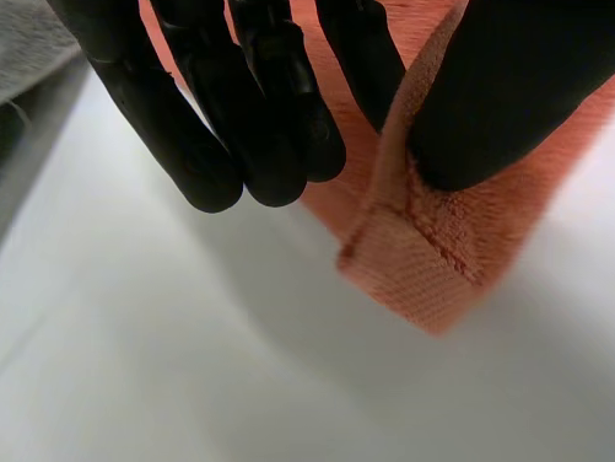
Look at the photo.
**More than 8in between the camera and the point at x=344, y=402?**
No

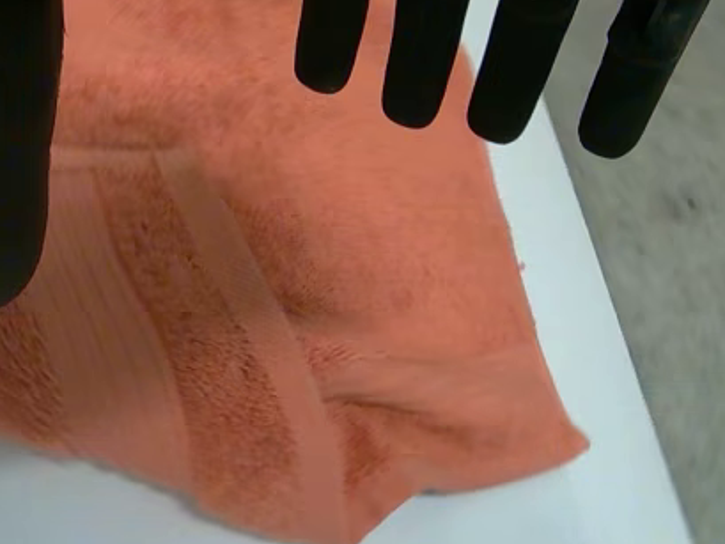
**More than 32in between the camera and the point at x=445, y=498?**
No

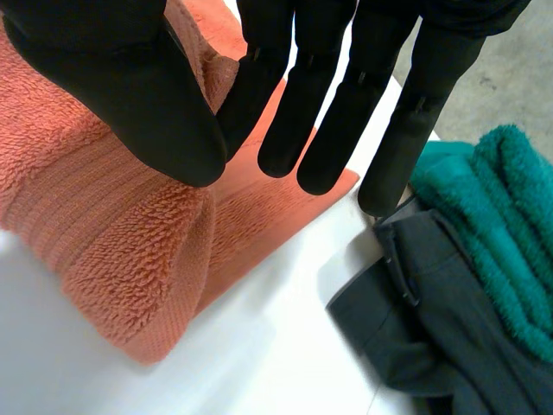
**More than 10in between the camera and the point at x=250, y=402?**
No

